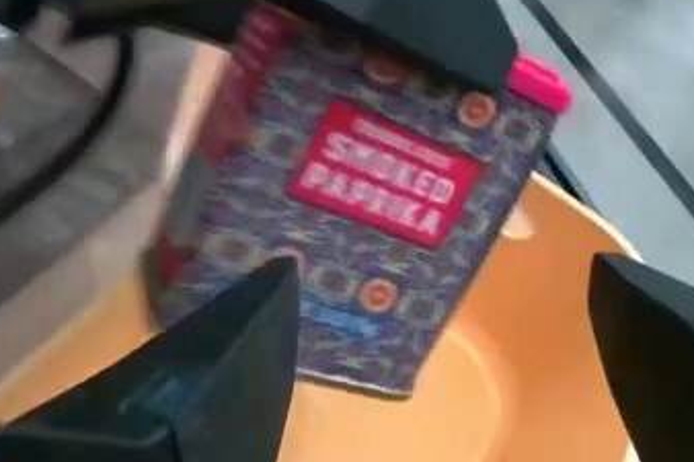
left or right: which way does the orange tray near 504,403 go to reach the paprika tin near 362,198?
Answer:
Left
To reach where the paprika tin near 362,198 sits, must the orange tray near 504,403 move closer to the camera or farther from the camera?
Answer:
Closer
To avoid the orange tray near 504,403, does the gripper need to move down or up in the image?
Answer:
Up
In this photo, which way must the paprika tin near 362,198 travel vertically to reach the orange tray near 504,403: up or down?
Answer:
Down
